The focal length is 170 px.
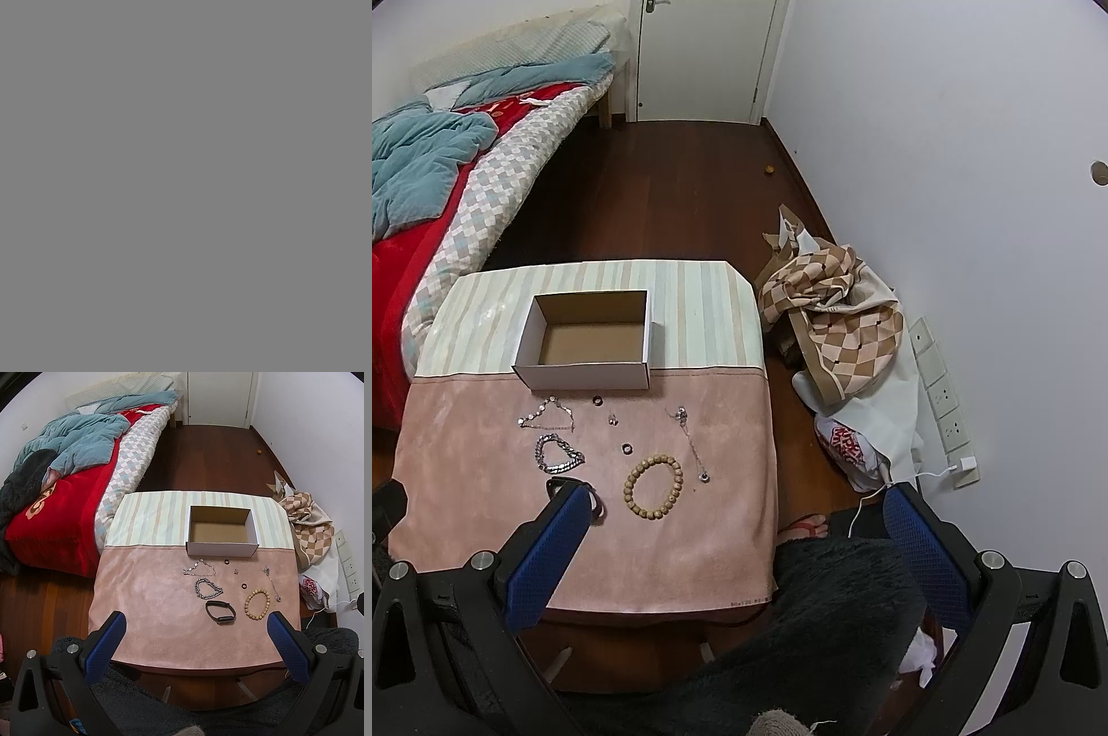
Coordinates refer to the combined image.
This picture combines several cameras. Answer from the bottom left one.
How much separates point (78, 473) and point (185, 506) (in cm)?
54.6

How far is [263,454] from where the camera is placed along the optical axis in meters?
1.451

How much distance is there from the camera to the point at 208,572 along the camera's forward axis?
0.429m

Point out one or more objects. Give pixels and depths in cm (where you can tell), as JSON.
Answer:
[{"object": "cardboard box", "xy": [222, 551], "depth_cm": 42.7}, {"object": "black wristband", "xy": [220, 611], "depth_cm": 38.0}, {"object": "table", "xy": [149, 596], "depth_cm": 40.8}, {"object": "silver chain bracelet", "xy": [208, 588]}, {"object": "wooden bead bracelet", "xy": [258, 605]}, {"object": "thin chain", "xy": [199, 568]}]

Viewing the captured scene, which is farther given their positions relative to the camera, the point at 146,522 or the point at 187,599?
the point at 146,522

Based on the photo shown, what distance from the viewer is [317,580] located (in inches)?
24.62

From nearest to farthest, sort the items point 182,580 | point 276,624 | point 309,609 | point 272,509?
point 276,624 → point 182,580 → point 272,509 → point 309,609

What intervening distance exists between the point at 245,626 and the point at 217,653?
91 mm

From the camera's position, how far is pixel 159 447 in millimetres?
1526

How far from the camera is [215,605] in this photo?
15.26 inches

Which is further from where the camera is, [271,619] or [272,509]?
[272,509]

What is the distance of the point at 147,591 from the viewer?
1.358 ft

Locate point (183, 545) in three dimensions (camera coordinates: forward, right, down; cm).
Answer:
(46.9, 0.4, -2.3)

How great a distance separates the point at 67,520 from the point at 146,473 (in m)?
0.998

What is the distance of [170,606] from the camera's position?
0.394 meters

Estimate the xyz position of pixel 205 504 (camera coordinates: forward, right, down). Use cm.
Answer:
(53.6, 7.4, -15.9)

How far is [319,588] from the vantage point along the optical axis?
0.606m

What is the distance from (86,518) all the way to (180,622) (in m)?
0.423
